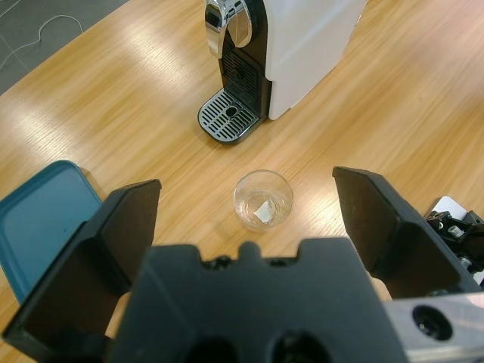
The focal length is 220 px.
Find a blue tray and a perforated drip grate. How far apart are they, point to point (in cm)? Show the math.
Blue tray: at (41, 215), depth ≈ 34.8 cm
Perforated drip grate: at (224, 116), depth ≈ 35.8 cm
Offset in the image plane ≈ 32.6 cm
Depth offset = 35.8 - 34.8 = 1.0 cm
Straight-line distance = sqrt(offset in the image plane^2 + depth offset^2) = sqrt(32.6^2 + 1.0^2) = 32.6 cm
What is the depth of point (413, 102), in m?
0.39
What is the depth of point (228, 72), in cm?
32.3
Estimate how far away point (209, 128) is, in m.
0.36
